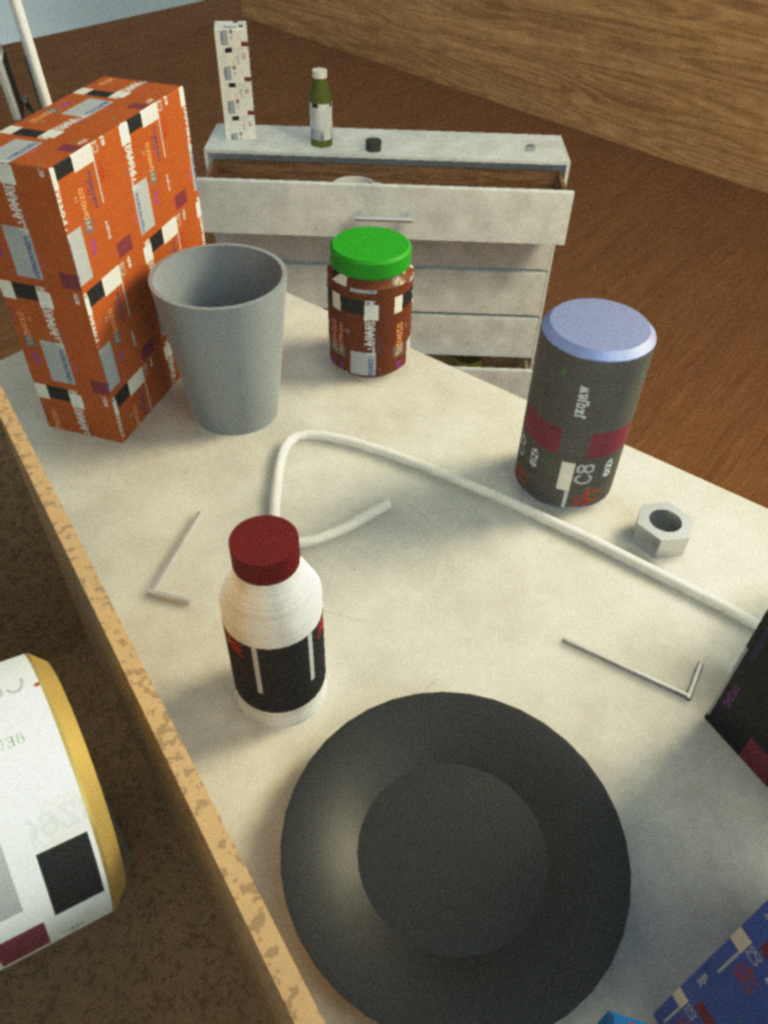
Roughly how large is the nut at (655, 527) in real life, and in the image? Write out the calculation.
True span ≈ 3.2 cm
Endpoints: (636, 521), (688, 539)
Apparent span = √((688 − 636)² + (539 − 521)²) = 55 px
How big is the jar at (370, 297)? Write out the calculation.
True span ≈ 11.1 cm
Endpoints: (370, 226), (370, 376)
Apparent span = 376 − 226 = 150 px
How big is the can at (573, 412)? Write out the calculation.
True span ≈ 13.2 cm
Endpoints: (546, 503), (608, 300)
Apparent span = √((608 − 546)² + (503 − 300)²) = 212 px
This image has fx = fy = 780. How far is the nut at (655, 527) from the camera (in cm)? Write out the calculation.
Depth = focal length × true span / apparent span = 780 × 3.2 / 55 = 45.4 cm
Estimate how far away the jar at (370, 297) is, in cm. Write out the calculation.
Depth = focal length × true span / apparent span = 780 × 11.1 / 150 = 57.7 cm
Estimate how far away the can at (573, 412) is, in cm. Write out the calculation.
Depth = focal length × true span / apparent span = 780 × 13.2 / 212 = 48.6 cm
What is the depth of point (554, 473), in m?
0.496
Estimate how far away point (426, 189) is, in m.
1.564
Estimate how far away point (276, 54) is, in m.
4.288
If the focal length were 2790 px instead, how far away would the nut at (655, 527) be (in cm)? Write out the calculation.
Depth = focal length × true span / apparent span = 2790 × 3.2 / 55 = 162.3 cm
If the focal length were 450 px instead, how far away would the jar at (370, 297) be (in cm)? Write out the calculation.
Depth = focal length × true span / apparent span = 450 × 11.1 / 150 = 33.3 cm
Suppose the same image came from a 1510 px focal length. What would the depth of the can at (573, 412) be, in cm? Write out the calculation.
Depth = focal length × true span / apparent span = 1510 × 13.2 / 212 = 94.0 cm
